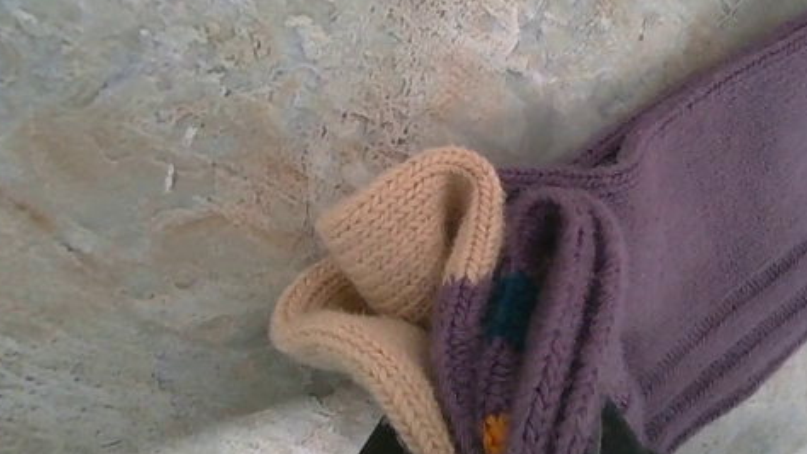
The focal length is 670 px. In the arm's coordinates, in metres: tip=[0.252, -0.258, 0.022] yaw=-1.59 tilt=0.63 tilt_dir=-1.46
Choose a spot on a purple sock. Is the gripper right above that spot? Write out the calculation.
Purple sock: at (765, 196)
Going straight down, the gripper lands at: (439, 338)
Error right in the picture ≈ 0.070 m
Error up in the picture ≈ 0.009 m
Picture right, in the arm's axes = (cos(yaw), sin(yaw)) = (cos(-1.59), sin(-1.59)) = (-0.019, -1.000)
Picture up, in the arm's axes = (-sin(yaw), cos(yaw)) = (1.000, -0.019)
Move = error right * picture right + error up * picture up = 0.070 * (-0.019, -1.000) + 0.009 * (1.000, -0.019) = (0.008, -0.070) m
Goal = tip + move = (0.252, -0.258) + (0.008, -0.070) = (0.260, -0.328) m
Length of the move = sqrt(0.008^2 + (-0.070)^2) = 0.070 m
Lined up (within 0.02 m)? 0.070 >= 0.02, so no
